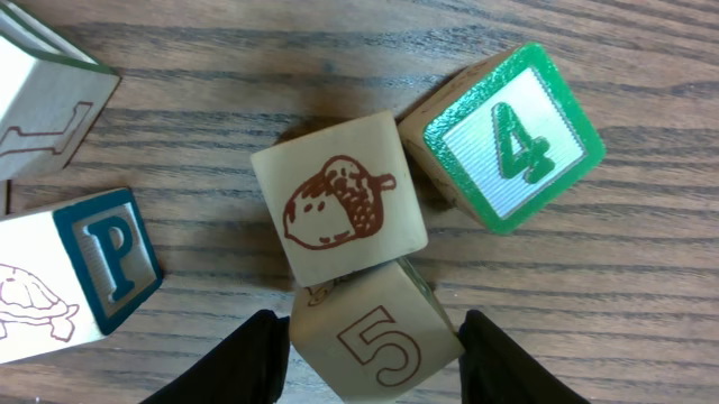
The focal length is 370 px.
1. Find out if point [519, 150] is farther than 2 in from the camera
(yes/no)
yes
2. How far is point [519, 150] to point [698, 83]? Reply in plain English.
Taking depth into account, point [519, 150] and point [698, 83] are 3.1 in apart.
3. Report the depth value at point [92, 132]. Reply in plain English.
In this image, the depth of point [92, 132] is roughly 3.8 in.
4. What distance separates point [275, 378] from point [190, 177]? Reply in plain English.
From point [275, 378] to point [190, 177] it is 2.3 in.
5. Point [448, 141] vs point [528, 227]: is the first one farther from the camera? (yes/no)
no
